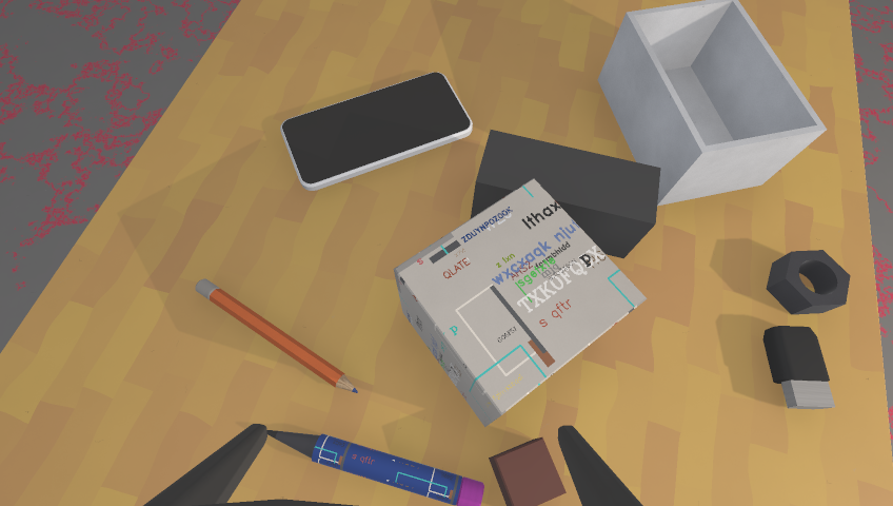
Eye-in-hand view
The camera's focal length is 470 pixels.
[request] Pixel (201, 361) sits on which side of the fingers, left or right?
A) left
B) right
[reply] A
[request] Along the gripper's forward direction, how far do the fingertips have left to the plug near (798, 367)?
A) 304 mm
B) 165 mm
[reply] B
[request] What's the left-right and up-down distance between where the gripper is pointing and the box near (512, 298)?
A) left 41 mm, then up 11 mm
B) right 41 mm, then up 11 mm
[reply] B
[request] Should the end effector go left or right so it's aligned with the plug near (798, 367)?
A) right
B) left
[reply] A
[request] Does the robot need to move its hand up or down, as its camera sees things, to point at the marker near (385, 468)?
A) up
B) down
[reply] B
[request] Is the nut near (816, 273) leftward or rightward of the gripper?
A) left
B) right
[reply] B
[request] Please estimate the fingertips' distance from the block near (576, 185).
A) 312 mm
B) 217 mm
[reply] B
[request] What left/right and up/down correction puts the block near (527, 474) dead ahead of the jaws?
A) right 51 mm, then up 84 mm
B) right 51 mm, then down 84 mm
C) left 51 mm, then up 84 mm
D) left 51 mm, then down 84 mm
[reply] B
